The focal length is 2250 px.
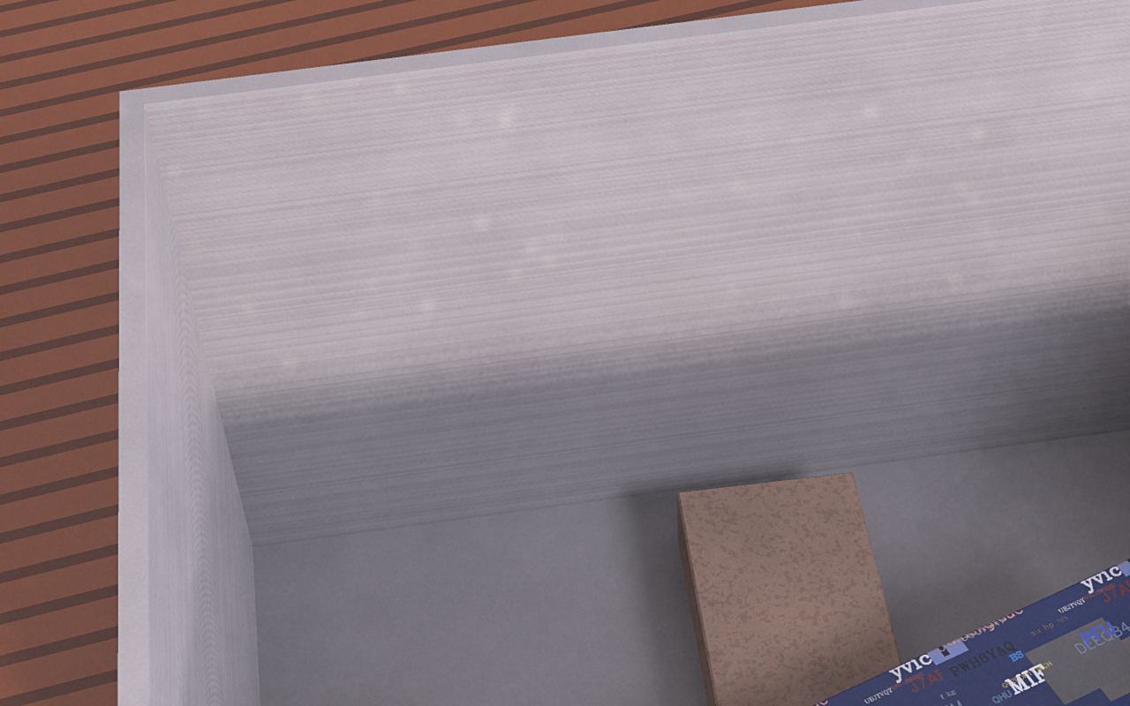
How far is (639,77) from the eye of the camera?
691 millimetres

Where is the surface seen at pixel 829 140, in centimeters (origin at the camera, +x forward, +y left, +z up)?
(72.1, -8.5, 6.8)

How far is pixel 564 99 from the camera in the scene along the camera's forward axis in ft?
2.275

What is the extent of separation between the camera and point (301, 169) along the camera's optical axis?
0.700 metres

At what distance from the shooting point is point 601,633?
0.799 m

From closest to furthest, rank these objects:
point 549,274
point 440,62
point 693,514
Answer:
point 440,62 → point 549,274 → point 693,514

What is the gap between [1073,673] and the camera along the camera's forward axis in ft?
2.277

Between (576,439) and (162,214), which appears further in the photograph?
(576,439)

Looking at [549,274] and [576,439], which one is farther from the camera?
[576,439]

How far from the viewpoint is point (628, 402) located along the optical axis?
0.801m

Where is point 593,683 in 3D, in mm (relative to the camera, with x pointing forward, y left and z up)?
(785, -10, -115)

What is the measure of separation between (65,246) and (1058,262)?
419 millimetres

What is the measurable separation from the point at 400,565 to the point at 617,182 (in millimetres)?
184

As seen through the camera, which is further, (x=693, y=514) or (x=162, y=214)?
(x=693, y=514)

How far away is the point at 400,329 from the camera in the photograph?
0.758 metres

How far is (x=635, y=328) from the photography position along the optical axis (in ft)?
2.537

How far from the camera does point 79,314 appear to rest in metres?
0.923

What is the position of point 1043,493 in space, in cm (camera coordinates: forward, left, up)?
(83.2, -17.7, -5.2)

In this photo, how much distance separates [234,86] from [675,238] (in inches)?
6.21

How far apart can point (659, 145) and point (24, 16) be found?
0.456m

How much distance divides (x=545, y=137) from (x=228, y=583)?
0.179 m

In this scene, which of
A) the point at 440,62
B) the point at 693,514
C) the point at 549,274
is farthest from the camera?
the point at 693,514

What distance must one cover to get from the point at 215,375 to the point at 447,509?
113 mm
